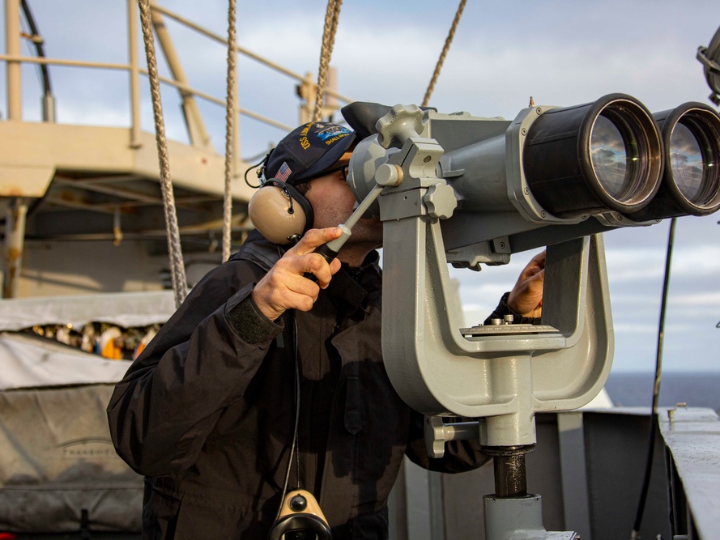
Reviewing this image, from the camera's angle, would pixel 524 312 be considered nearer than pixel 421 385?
No

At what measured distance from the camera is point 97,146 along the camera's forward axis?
210 inches

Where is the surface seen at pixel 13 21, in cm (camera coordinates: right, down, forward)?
(-246, -177, 537)

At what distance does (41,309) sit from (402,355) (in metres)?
3.91

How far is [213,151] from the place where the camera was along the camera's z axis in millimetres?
6241

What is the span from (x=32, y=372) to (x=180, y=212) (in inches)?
117

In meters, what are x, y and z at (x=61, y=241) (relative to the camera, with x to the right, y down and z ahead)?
(-2.53, -0.24, 6.43)

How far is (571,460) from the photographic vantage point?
2.91 metres

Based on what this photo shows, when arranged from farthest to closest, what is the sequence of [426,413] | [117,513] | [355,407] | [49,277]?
[49,277] > [117,513] > [355,407] > [426,413]

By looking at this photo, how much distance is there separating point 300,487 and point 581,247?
0.78 m

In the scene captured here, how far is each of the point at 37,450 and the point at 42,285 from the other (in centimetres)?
255

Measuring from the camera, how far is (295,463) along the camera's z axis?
1663 mm

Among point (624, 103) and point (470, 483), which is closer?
point (624, 103)

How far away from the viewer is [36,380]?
4086 millimetres

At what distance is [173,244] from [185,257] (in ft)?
14.6

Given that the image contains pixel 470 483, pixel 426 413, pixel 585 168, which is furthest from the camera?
pixel 470 483

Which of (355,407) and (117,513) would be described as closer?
(355,407)

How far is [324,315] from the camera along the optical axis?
1.81 metres

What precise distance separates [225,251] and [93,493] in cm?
196

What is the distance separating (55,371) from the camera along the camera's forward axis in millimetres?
4153

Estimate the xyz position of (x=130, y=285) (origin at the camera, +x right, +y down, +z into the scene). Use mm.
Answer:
(-2023, 136, 6677)

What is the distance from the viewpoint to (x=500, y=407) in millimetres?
1304

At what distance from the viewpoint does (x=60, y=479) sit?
4.01m
